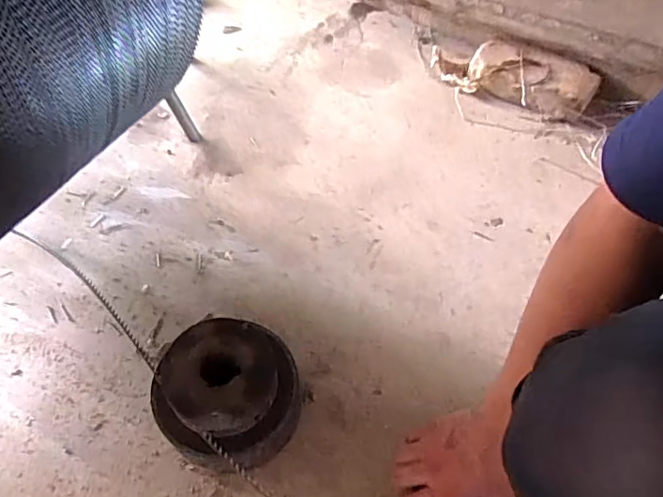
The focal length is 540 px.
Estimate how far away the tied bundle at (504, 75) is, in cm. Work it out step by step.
Opposite edges: (430, 48), (593, 99)
Real span ≈ 29.9 cm
Span in the image = √((593 - 430)² + (99 - 48)²) = 171 px
Distance = focal length × real span / span in the image = 540 × 29.9 / 171 = 94.4 cm
